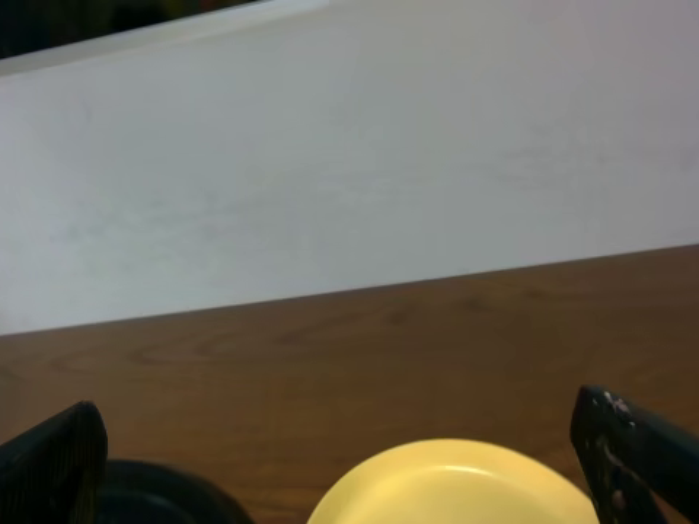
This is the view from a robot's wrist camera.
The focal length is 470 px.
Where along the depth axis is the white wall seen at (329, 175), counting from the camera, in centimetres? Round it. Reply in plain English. The camera sees the white wall seen at (329, 175) at a depth of 60 cm.
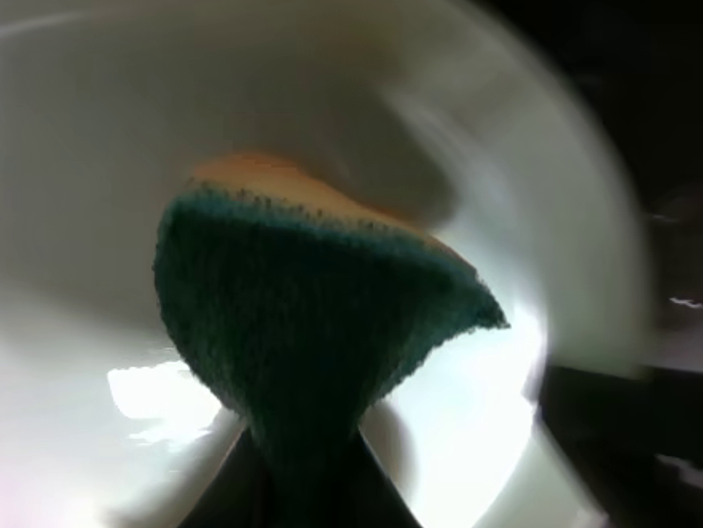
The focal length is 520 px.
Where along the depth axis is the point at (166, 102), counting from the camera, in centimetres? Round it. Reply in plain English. The camera sees the point at (166, 102) at a depth of 10 cm.
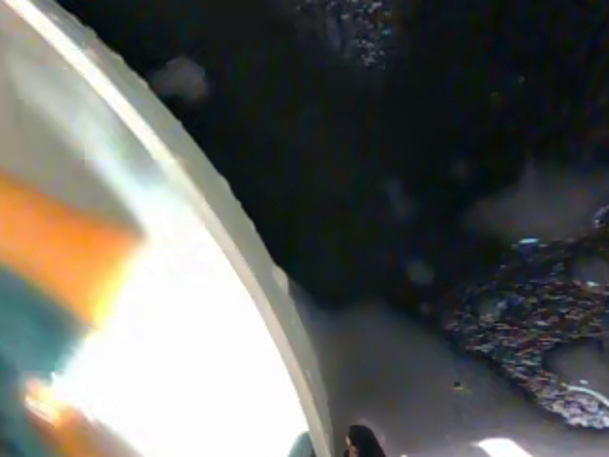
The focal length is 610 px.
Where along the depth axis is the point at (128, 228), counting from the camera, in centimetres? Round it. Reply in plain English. The camera sees the point at (128, 228) at a depth of 10 cm.
